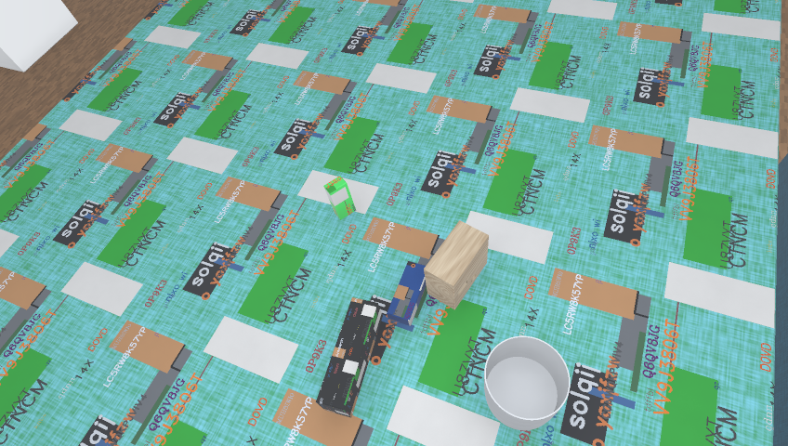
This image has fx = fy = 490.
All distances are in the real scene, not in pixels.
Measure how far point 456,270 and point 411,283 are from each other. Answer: 2 inches
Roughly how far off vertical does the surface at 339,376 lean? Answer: 90 deg
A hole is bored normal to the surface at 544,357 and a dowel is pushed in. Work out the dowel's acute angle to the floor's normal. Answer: 88 deg
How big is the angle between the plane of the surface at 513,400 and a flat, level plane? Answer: 0 deg
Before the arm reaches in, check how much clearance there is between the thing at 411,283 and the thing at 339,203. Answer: 4 inches
